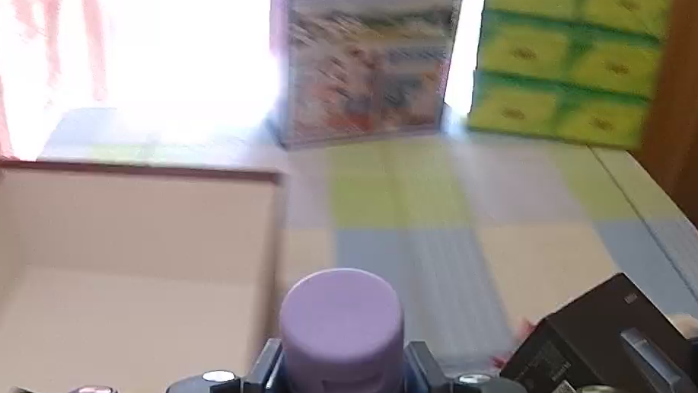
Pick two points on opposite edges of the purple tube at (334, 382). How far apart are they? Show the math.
Actual span: about 2.6 cm
Edge pixels: (288, 385), (404, 379)
Span in the image = sqrt((404 - 288)^2 + (385 - 379)^2) = 116 px
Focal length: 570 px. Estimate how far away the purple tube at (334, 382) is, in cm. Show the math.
Distance from the camera = focal length * actual span / span in the image = 570 * 2.6 / 116 = 12.8 cm
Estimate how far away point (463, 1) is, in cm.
64.0
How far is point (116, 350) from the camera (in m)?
0.41
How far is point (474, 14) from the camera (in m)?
0.68
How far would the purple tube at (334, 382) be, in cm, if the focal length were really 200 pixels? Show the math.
Distance from the camera = focal length * actual span / span in the image = 200 * 2.6 / 116 = 4.5 cm
